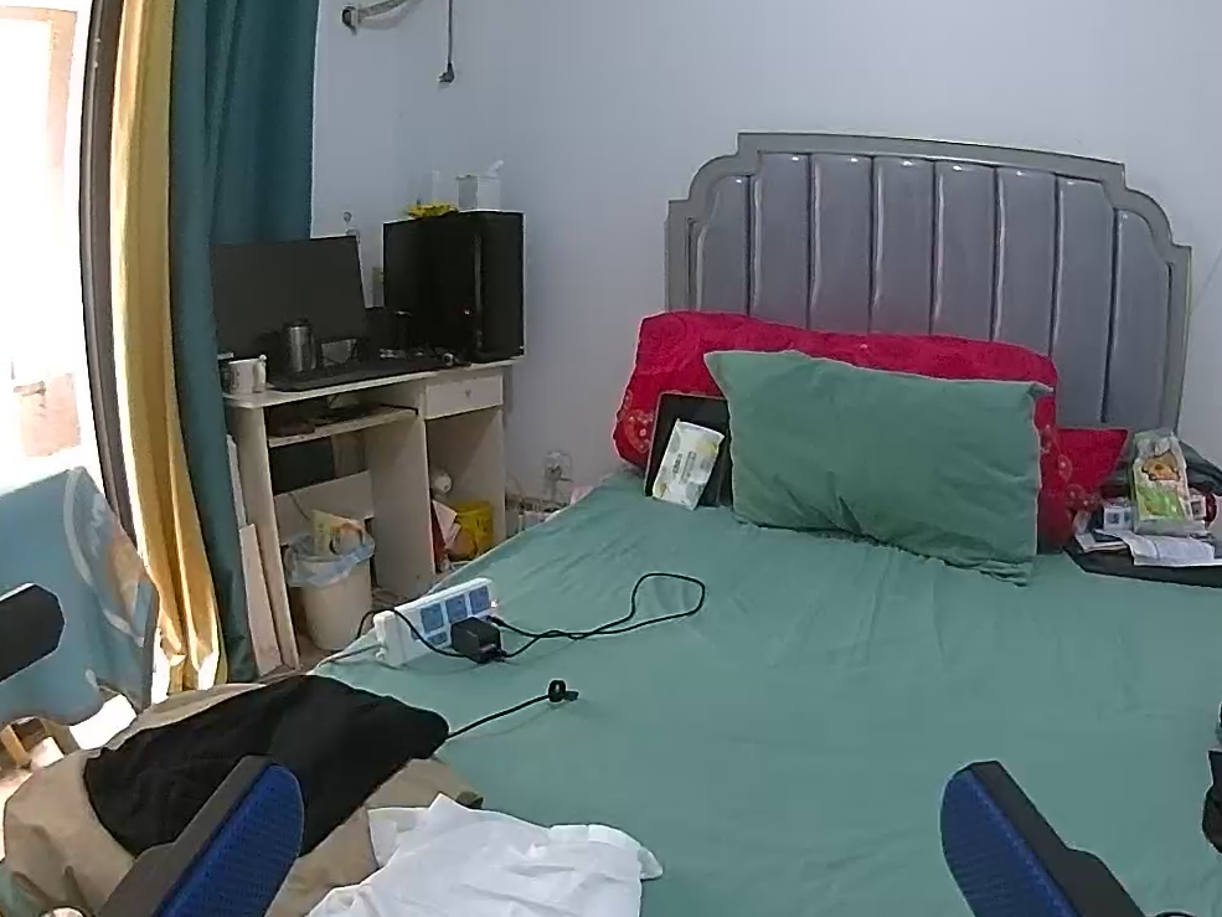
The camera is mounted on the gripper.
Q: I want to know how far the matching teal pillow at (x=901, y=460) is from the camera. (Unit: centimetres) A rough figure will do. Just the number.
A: 134
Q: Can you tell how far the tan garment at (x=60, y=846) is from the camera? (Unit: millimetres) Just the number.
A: 443
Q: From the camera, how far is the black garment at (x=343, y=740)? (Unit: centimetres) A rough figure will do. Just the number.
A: 63
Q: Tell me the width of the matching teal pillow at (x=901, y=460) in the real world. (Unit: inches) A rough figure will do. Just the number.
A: 13
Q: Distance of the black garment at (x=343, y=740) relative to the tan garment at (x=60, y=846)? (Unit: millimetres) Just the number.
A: 276
